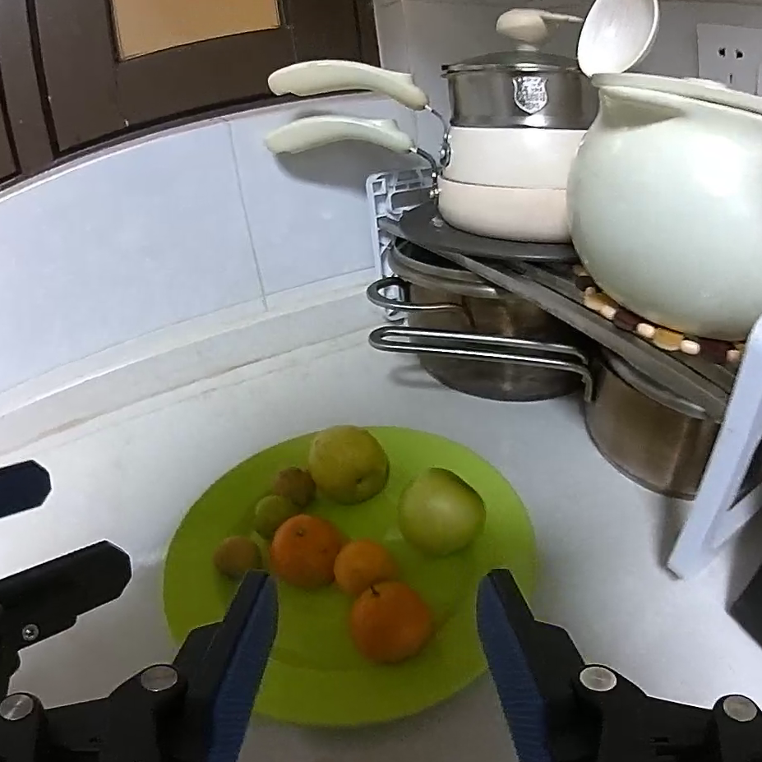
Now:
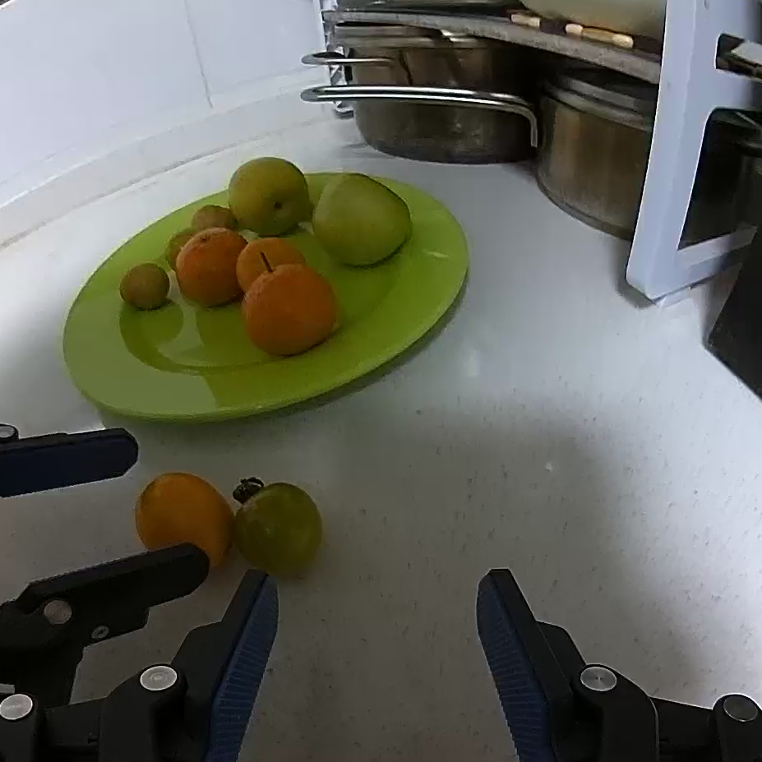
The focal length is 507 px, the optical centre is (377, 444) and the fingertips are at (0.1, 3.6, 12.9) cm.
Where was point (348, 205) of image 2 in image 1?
[431, 503]
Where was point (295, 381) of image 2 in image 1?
[401, 693]
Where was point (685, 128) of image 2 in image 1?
[739, 462]
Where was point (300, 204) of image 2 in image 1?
[379, 478]
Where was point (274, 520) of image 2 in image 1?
out of view
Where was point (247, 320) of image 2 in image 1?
[351, 628]
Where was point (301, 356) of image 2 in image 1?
[401, 665]
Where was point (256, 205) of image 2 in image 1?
[339, 480]
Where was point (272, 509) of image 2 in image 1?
out of view
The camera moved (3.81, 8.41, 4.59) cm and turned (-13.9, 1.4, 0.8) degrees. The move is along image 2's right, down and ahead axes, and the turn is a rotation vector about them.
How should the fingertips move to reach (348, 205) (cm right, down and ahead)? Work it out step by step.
In image 1: (431, 503)
Lens distortion: too large to triangulate
Depth ≈ 22.7 cm
Right of the camera ≈ -1.4 cm
Down from the camera ≈ -11.7 cm
From the fingertips = (right, down, depth) − fingertips = (-1.4, -11.7, 22.7) − (0.1, 3.6, 12.9) = (-1.5, -15.3, 9.8) cm
If I closed now, would that point be between the fingertips? no
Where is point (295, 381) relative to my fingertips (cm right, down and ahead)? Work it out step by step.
In image 1: (401, 693)
Lens distortion: too large to triangulate
Depth ≈ 19.2 cm
Right of the camera = (x − centre x) × depth ÷ focal length = (295 − 377) × 19.2 ÷ 507 = -3.1 cm
Down from the camera = (y − centre y) × depth ÷ focal length = (381 − 444) × 19.2 ÷ 507 = -2.4 cm
From the fingertips = (right, down, depth) − fingertips = (-3.1, -2.4, 19.2) − (0.1, 3.6, 12.9) = (-3.2, -6.0, 6.3) cm
If I closed now, would that point be between the fingertips? no
